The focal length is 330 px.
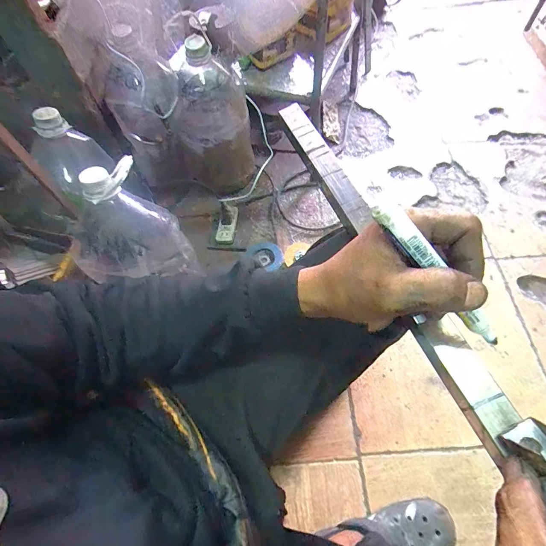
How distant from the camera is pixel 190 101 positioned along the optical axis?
2.273 ft

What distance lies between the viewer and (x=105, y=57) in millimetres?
633

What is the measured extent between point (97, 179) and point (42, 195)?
0.257 metres

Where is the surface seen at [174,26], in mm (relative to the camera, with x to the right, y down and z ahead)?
(-285, -717, 972)

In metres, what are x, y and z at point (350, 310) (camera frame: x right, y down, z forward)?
(0.051, 0.024, 0.219)

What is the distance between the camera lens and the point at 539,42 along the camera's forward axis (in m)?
1.327

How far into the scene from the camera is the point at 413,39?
4.667ft

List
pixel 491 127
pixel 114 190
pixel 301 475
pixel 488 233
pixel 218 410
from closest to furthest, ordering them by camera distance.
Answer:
1. pixel 218 410
2. pixel 114 190
3. pixel 301 475
4. pixel 488 233
5. pixel 491 127

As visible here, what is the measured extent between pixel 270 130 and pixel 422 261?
3.213 feet

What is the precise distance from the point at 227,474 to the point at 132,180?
0.798 metres

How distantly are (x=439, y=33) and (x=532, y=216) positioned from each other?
1.038 meters

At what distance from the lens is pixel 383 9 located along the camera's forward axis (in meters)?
1.585

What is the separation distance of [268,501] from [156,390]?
166 mm

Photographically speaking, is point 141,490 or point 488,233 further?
point 488,233

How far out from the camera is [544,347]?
28.51 inches

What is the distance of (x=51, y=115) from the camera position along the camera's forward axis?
540mm

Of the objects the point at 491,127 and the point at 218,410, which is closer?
the point at 218,410

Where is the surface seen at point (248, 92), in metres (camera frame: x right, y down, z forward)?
(-0.061, -0.439, 0.813)

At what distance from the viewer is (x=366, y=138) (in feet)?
3.547

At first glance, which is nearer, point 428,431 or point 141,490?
point 141,490

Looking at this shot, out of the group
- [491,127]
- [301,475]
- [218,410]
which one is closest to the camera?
[218,410]

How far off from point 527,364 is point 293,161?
768mm

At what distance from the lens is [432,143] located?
1.067 meters
